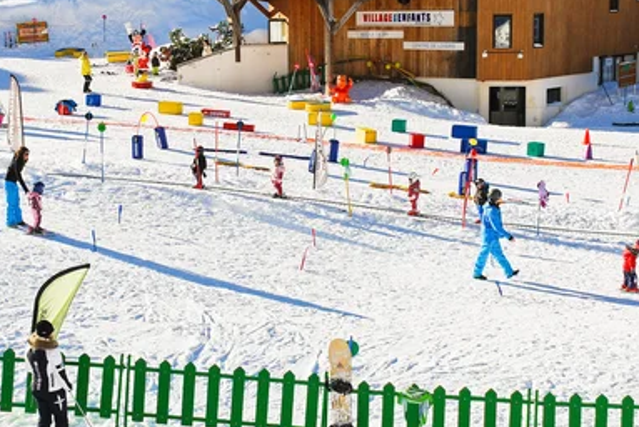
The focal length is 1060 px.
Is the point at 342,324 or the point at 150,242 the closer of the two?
the point at 342,324

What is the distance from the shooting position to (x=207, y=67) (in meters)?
33.9

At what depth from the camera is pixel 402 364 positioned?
12259 millimetres

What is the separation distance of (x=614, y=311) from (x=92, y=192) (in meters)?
9.57

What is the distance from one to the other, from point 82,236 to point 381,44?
739 inches

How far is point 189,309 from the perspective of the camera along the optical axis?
45.9 feet

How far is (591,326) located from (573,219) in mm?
5562

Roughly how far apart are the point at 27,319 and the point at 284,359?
3.34 m

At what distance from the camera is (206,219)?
719 inches

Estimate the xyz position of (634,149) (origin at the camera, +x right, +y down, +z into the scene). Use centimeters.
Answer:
(747, -153, 2551)

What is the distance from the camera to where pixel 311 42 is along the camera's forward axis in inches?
1383

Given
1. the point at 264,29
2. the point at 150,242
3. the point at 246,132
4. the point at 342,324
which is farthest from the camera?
the point at 264,29

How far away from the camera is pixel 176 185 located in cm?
1995

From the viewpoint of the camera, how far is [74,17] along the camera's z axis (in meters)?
42.9

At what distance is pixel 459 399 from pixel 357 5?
23.2 metres

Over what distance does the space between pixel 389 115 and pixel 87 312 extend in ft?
55.4

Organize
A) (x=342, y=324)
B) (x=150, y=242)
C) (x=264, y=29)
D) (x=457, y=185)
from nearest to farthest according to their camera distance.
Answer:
(x=342, y=324), (x=150, y=242), (x=457, y=185), (x=264, y=29)

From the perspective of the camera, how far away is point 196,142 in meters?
23.1

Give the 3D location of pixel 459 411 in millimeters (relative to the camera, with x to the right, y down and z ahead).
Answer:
(1262, 1782, 9755)

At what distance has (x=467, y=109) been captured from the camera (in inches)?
1288

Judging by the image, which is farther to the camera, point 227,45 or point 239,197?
point 227,45

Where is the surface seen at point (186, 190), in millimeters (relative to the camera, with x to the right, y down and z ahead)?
(-2472, -416, 19617)

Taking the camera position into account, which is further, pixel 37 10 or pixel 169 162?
pixel 37 10
